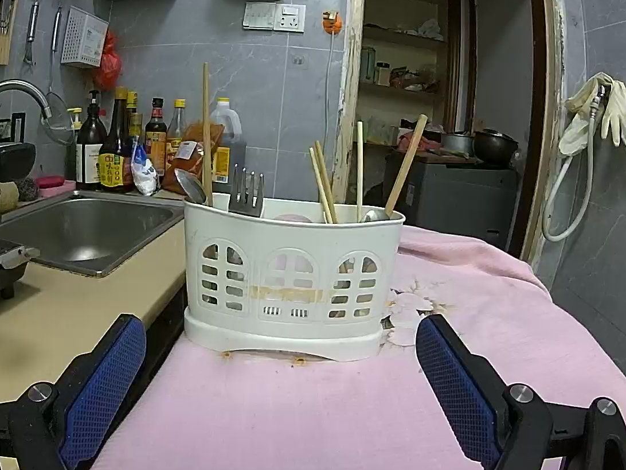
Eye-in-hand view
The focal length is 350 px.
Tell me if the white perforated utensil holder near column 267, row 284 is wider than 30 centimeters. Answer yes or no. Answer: no
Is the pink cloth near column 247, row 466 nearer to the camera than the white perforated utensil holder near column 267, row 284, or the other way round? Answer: the pink cloth
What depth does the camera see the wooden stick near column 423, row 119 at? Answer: 30.2 centimeters
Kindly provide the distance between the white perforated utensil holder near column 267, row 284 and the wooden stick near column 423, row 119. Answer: 20.7 centimeters
